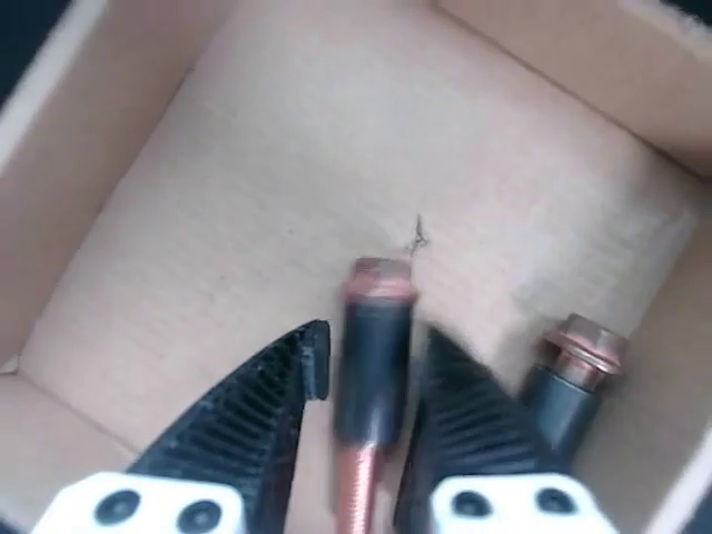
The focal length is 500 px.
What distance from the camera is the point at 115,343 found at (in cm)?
14.5

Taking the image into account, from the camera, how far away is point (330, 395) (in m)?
0.143

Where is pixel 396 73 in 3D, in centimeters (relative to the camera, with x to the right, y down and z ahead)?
(1.2, -5.0, 13.8)

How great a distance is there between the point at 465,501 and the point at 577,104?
109mm

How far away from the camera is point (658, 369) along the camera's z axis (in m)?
0.127

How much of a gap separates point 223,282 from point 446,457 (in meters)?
0.082

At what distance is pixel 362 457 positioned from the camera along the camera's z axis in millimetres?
133

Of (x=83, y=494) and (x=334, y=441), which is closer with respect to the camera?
(x=83, y=494)

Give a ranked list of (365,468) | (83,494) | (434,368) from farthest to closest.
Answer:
(365,468) > (434,368) > (83,494)

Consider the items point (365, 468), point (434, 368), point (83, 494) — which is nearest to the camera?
point (83, 494)

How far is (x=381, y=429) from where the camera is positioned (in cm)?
13.1

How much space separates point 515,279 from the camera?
141 millimetres

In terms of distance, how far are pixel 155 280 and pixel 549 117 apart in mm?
119

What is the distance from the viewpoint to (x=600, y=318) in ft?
0.459

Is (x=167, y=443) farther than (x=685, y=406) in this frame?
No

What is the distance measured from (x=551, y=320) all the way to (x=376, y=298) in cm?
5.0

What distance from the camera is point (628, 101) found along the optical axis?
128mm

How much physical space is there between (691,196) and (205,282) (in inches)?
5.36

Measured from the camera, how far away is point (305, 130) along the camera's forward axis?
139mm

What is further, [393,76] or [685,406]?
[393,76]

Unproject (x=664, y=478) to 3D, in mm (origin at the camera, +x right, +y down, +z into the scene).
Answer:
(68, 48, 109)

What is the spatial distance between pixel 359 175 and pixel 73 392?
103 mm

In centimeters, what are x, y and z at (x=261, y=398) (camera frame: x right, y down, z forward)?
(-1.8, 2.8, 10.2)
